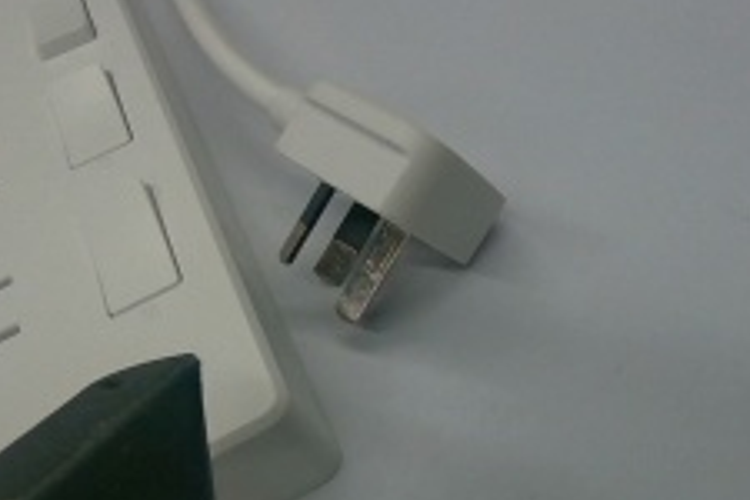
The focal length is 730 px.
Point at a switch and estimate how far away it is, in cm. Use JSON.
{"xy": [95, 131], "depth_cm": 15.6}
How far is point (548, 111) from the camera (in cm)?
17.4
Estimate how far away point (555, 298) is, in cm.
14.5
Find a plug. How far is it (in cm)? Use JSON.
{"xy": [425, 195], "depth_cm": 12.7}
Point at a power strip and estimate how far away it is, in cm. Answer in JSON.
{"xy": [5, 255], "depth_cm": 14.0}
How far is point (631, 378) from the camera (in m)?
0.133
